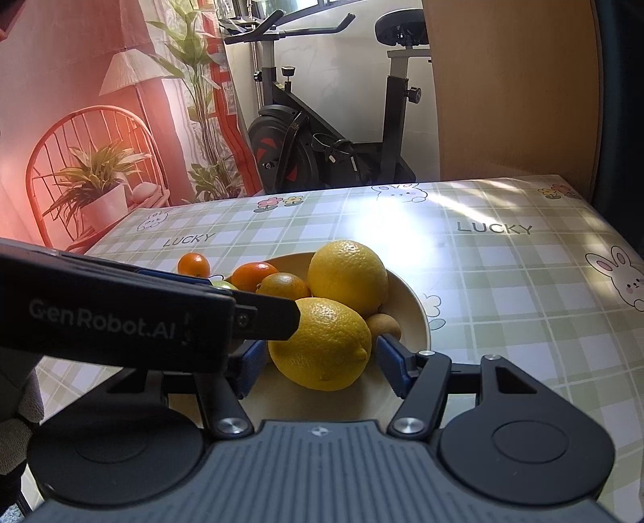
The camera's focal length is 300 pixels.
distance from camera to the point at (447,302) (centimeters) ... 22.5
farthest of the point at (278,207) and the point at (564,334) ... point at (278,207)
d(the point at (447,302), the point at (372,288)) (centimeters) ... 7.4
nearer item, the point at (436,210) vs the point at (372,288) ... point at (372,288)
